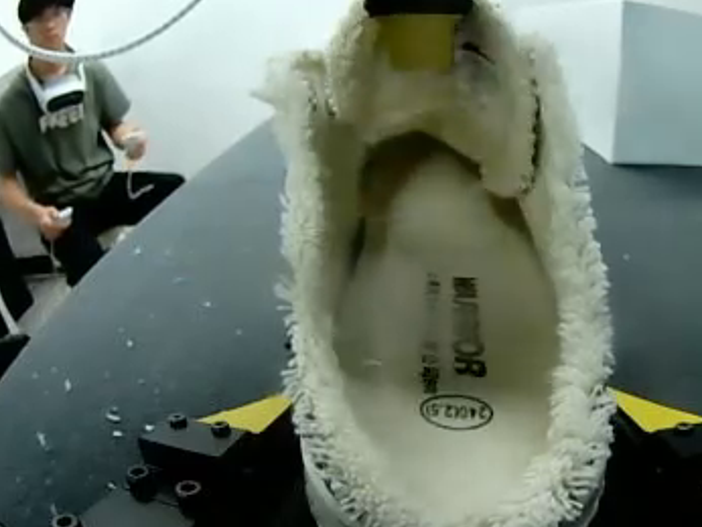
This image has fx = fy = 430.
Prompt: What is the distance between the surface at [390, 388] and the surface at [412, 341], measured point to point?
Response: 0.7 in.

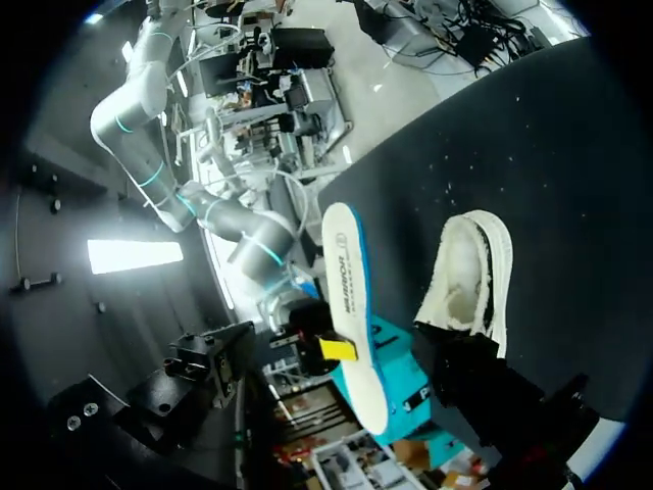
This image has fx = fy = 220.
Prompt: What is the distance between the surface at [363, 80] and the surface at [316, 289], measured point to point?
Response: 62.3 in.

